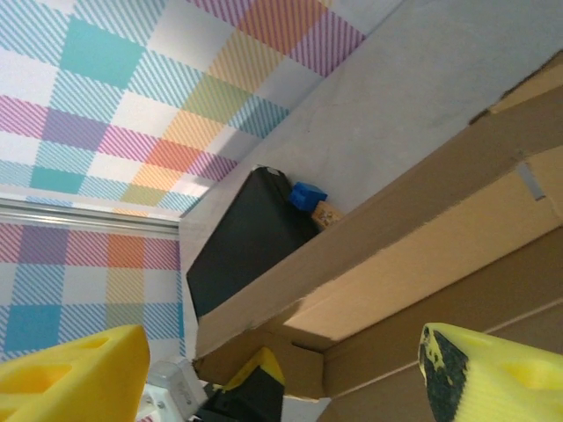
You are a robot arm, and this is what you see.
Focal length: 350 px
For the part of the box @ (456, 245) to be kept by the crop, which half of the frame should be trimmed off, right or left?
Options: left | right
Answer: left
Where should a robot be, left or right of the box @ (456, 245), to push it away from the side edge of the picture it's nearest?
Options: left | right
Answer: right
